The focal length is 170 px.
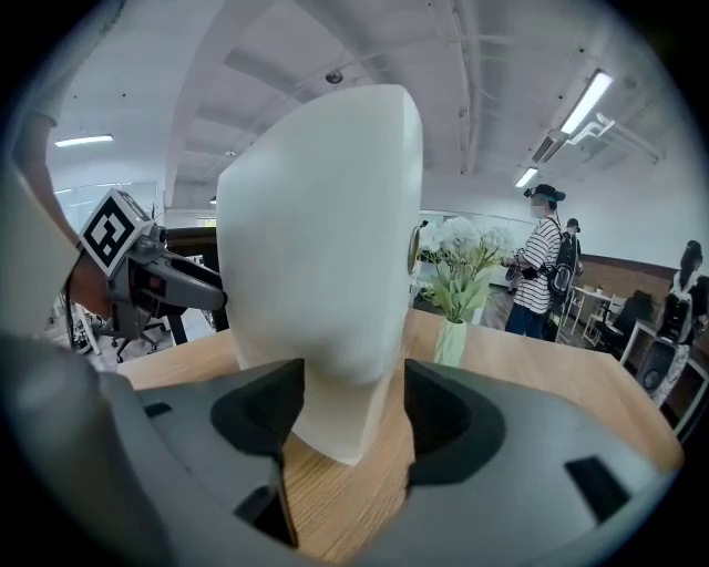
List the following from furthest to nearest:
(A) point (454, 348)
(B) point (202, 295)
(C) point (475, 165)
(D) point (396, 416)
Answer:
(C) point (475, 165) → (A) point (454, 348) → (D) point (396, 416) → (B) point (202, 295)

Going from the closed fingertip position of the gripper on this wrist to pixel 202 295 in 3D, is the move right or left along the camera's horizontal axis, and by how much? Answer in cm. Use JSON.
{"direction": "left", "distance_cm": 15.5}

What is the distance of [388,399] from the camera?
0.23 meters

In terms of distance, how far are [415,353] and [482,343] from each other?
0.22 meters

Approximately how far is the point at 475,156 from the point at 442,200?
6.232 feet

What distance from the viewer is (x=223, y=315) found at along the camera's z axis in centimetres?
46.1

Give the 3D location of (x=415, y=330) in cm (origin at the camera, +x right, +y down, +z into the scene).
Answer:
(17.7, 14.7, 45.6)

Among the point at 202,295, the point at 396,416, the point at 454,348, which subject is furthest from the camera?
the point at 454,348

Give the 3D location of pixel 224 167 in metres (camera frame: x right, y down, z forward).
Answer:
(-4.260, -3.668, 3.999)

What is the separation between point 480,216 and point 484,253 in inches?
238.96

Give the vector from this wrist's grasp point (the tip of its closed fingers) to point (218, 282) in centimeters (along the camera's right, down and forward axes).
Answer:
(-19.8, -4.8, 10.5)

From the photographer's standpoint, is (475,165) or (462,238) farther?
(475,165)

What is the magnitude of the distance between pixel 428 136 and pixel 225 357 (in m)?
5.07

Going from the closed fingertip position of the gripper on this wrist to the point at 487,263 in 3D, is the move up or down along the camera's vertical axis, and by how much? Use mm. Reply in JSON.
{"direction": "up", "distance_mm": 78}

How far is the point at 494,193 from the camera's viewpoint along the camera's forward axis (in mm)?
3863

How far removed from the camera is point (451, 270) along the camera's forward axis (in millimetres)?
240

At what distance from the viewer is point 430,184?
5.08 metres

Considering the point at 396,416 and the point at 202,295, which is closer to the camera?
the point at 202,295

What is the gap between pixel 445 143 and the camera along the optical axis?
3.18 m

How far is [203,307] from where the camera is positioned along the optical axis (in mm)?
143

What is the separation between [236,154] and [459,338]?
613.6cm

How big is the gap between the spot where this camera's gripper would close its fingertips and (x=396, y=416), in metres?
0.19

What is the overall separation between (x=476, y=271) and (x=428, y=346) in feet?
0.78

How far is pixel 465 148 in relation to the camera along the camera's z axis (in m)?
3.00

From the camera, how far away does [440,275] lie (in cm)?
25.1

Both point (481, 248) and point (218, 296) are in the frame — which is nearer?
point (218, 296)

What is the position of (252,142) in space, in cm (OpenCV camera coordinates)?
(-268.1, -359.7, 319.9)
